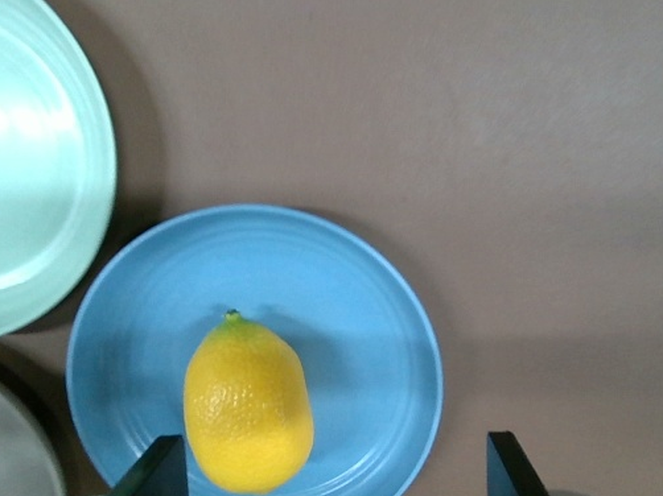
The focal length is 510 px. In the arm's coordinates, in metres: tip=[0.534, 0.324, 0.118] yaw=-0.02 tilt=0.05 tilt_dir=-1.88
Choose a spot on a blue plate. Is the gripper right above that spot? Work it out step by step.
Blue plate: pixel (369, 318)
Going straight down, the gripper lands at: (352, 329)
Offset right in the picture ~ 0.009 m
Offset up in the picture ~ 0.006 m
Picture right, in the arm's axes = (cos(yaw), sin(yaw)) = (cos(-0.02), sin(-0.02)) = (1.000, -0.020)
Picture up, in the arm's axes = (-sin(yaw), cos(yaw)) = (0.020, 1.000)
Move = offset right * picture right + offset up * picture up = 0.009 * (1.000, -0.020) + 0.006 * (0.020, 1.000) = (0.009, 0.006) m
Goal = tip + move = (0.534, 0.324) + (0.009, 0.006) = (0.543, 0.330) m
Distance to move = sqrt(0.009**2 + 0.006**2) = 0.011 m
Lined up (within 0.02 m)? 0.011 < 0.02, so yes
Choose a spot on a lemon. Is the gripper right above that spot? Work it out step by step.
Lemon: pixel (248, 401)
Going straight down, the gripper lands at: (352, 329)
Offset right in the picture ~ -0.046 m
Offset up in the picture ~ -0.018 m
Picture right, in the arm's axes = (cos(yaw), sin(yaw)) = (cos(-0.02), sin(-0.02)) = (1.000, -0.020)
Picture up, in the arm's axes = (-sin(yaw), cos(yaw)) = (0.020, 1.000)
Move = offset right * picture right + offset up * picture up = -0.046 * (1.000, -0.020) + (-0.018) * (0.020, 1.000) = (-0.046, -0.017) m
Goal = tip + move = (0.534, 0.324) + (-0.046, -0.017) = (0.488, 0.307) m
Distance to move = sqrt((-0.046)**2 + (-0.017)**2) = 0.049 m
Lined up (within 0.02 m)? 0.049 >= 0.02, so no
